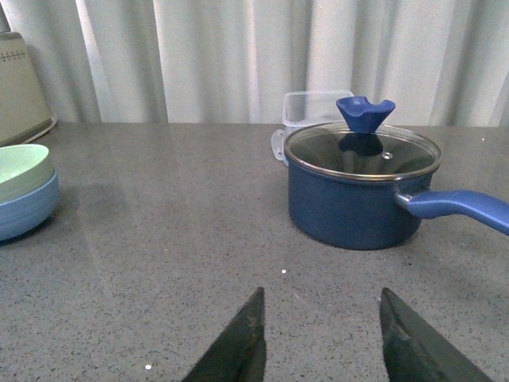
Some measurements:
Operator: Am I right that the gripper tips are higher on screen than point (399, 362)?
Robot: yes
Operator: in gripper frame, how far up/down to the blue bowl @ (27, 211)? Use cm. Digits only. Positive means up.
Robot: -11.6
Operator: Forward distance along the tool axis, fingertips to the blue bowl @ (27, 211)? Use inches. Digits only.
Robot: 10.0
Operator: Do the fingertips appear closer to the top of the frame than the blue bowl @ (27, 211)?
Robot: no
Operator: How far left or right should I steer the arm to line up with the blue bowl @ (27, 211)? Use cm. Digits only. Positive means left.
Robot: +28.8
